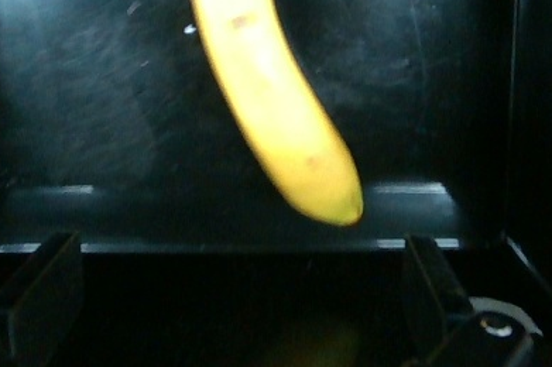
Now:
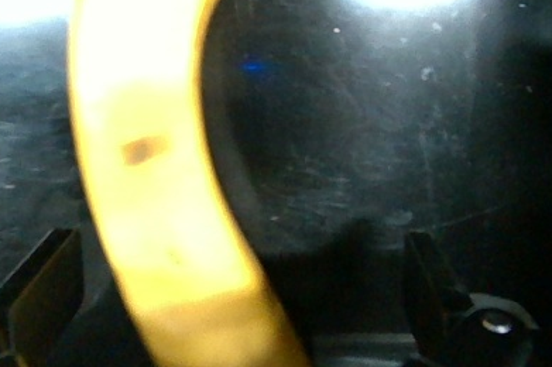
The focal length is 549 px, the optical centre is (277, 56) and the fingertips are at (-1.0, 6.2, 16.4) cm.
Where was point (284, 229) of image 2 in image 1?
[325, 76]
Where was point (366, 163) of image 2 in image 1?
[376, 29]
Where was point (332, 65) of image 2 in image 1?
out of view
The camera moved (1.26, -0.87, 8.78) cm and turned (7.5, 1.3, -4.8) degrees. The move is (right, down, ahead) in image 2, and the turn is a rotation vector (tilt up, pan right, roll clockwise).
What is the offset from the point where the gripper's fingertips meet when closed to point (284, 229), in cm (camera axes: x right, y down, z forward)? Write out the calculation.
Match in image 1: (325, 76)
Lens distortion: small
With the camera's turn undone = (325, 76) rotated by (-7.5, -1.3, 4.8) degrees = (308, 152)
Disparity in y = 152 − 229 = -77 px
Pixels from centre = 152 − 56 = 96 px
Depth = (focal length × move down − pixels from centre × move ahead) ÷ disparity = (549 × (-0.87) − 96 × 8.78) ÷ (-77) = (-477.63 − 842.88) ÷ (-77) = -1320.51 ÷ (-77) = 17.1 cm
Right of the camera = (x − centre x) × depth ÷ focal length = (284 − 277) × 17.1 ÷ 549 = 0.2 cm
Down from the camera = (y − centre y) × depth ÷ focal length = (229 − 56) × 17.1 ÷ 549 = 5.4 cm
Offset = (right, down, depth) − fingertips = (0.2, 5.4, 17.1) − (-1.0, 6.2, 16.4) = (1.2, -0.8, 0.7) cm
Between the fingers? maybe
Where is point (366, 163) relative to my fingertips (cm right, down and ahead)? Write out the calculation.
Match in image 1: (376, 29)
Lens distortion: small
With the camera's turn undone = (376, 29) rotated by (-7.5, -1.3, 4.8) degrees = (362, 109)
Disparity in y = 109 − 163 = -54 px
Pixels from centre = 109 − 56 = 53 px
Depth = (focal length × move down − pixels from centre × move ahead) ÷ disparity = (549 × (-0.87) − 53 × 8.78) ÷ (-54) = (-477.63 − 465.34) ÷ (-54) = -942.97 ÷ (-54) = 17.5 cm
Right of the camera = (x − centre x) × depth ÷ focal length = (366 − 277) × 17.5 ÷ 549 = 2.8 cm
Down from the camera = (y − centre y) × depth ÷ focal length = (163 − 56) × 17.5 ÷ 549 = 3.4 cm
Offset = (right, down, depth) − fingertips = (2.8, 3.4, 17.5) − (-1.0, 6.2, 16.4) = (3.8, -2.8, 1.1) cm
Between the fingers? no
